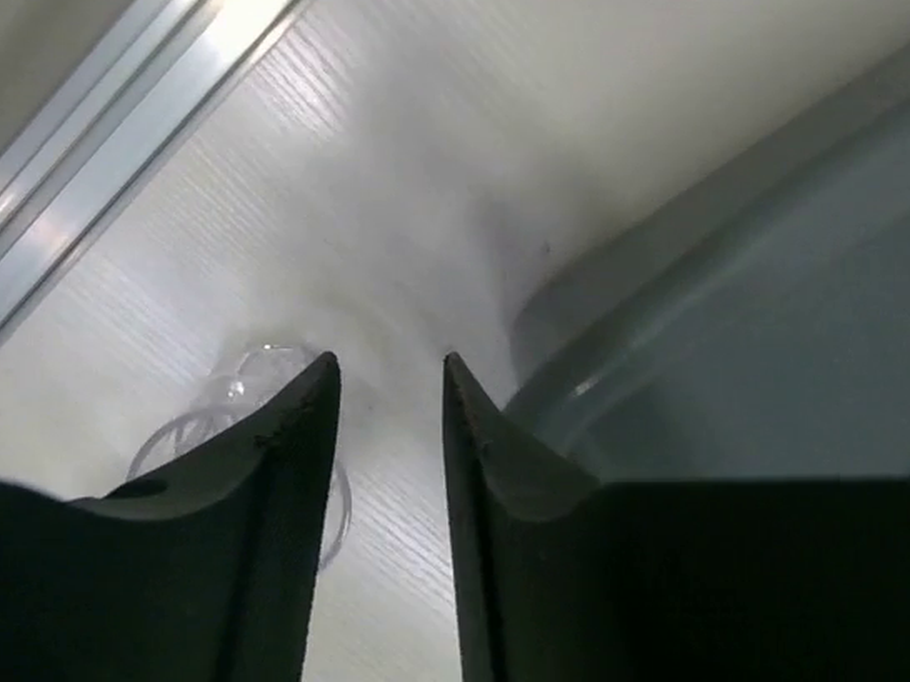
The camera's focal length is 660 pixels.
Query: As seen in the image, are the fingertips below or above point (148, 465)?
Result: above
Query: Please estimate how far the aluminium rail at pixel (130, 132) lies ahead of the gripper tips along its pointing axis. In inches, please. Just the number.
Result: 6.2
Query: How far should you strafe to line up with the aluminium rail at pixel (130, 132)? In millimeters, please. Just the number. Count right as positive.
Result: -123
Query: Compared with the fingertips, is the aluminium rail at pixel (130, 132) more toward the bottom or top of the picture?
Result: top
